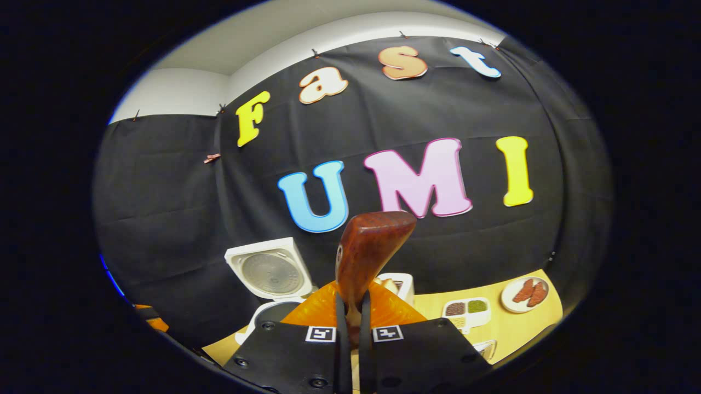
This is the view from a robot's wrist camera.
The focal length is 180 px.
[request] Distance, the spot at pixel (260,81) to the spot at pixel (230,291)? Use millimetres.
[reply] About 1515 mm, straight-line.
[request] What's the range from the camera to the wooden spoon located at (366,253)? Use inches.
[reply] Estimated at 3.0 in.
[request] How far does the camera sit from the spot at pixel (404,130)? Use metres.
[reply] The camera is 0.582 m from the spot at pixel (404,130).
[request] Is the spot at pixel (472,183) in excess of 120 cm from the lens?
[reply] No.
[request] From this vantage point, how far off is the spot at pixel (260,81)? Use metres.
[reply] Around 0.718 m.
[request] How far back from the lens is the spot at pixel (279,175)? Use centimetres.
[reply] I'd say 75.6 cm.
